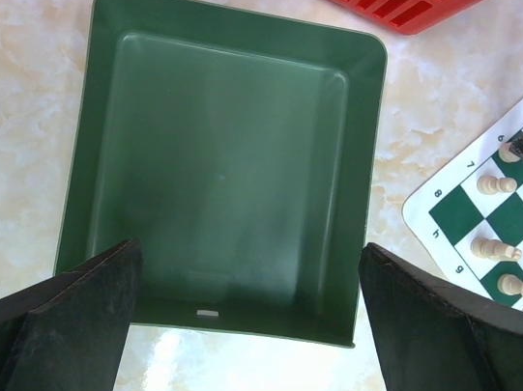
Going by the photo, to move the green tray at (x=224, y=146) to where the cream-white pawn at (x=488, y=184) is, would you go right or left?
Right
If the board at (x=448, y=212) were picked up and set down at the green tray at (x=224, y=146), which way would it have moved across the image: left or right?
Left
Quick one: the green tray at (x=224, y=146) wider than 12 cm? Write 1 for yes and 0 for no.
1
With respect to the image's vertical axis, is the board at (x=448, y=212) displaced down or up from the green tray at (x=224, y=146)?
Down
